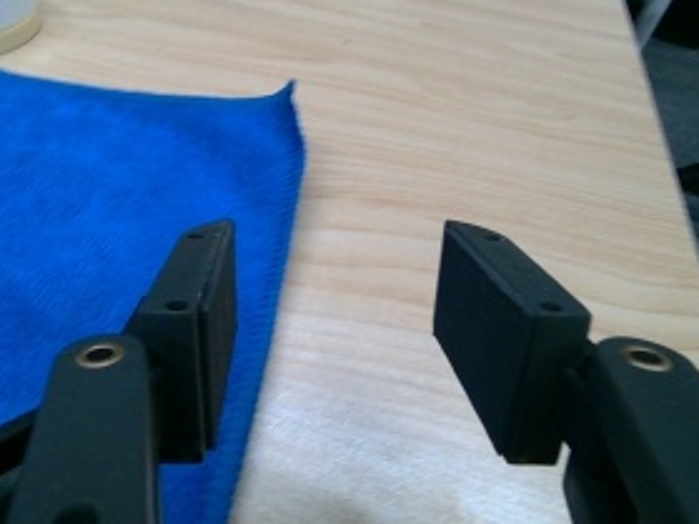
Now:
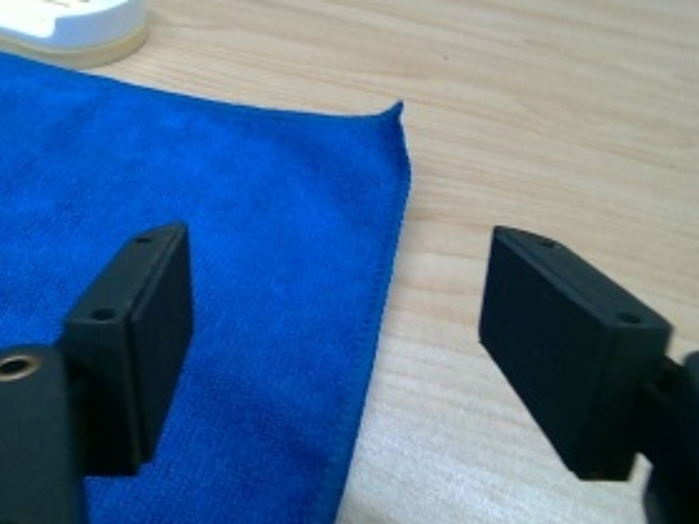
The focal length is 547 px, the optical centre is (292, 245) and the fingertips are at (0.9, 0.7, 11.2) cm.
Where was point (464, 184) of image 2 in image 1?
[363, 161]
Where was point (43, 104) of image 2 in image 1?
out of view
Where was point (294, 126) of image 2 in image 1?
[192, 111]
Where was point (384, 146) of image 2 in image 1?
[280, 126]
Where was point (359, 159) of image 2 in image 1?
[256, 140]
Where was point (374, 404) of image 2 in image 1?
[275, 379]
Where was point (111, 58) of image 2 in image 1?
[1, 50]
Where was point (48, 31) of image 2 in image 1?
out of view
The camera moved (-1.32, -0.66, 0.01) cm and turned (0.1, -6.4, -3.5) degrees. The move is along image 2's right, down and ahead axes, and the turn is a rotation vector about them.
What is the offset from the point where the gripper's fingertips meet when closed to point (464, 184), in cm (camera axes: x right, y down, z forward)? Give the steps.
Match in image 1: (363, 161)
Lens distortion: small
Corrected for the turn = (363, 161) rotated by (-0.1, 6.4, 3.5) degrees = (431, 167)
Shift in x = 431 − 464 = -33 px
Pixels from centre = 431 − 292 = 139 px
Depth = (focal length × move right − pixels from centre × move ahead) / shift = (547 × (-1.32) − 139 × 0.01) / (-33) = (-722.04 − 1.39) / (-33) = -723.43 / (-33) = 21.9 cm
Right of the camera = (x − centre x) × depth / focal length = (464 − 292) × 21.9 / 547 = 6.9 cm
Down from the camera = (y − centre y) × depth / focal length = (184 − 245) × 21.9 / 547 = -2.4 cm
Offset = (right, down, depth) − fingertips = (6.9, -2.4, 21.9) − (0.9, 0.7, 11.2) = (6.0, -3.1, 10.7) cm
Would the fingertips close on that exact spot? no
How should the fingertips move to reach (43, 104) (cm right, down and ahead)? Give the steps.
Match in image 1: out of view, so can't triangulate
Depth ≈ 23.8 cm
Right of the camera = (x − centre x) × depth / focal length = (43 − 292) × 23.8 / 547 = -10.8 cm
Down from the camera = (y − centre y) × depth / focal length = (104 − 245) × 23.8 / 547 = -6.1 cm
Offset = (right, down, depth) − fingertips = (-10.8, -6.1, 23.8) − (0.9, 0.7, 11.2) = (-11.7, -6.8, 12.6) cm
Would the fingertips close on that exact spot? no
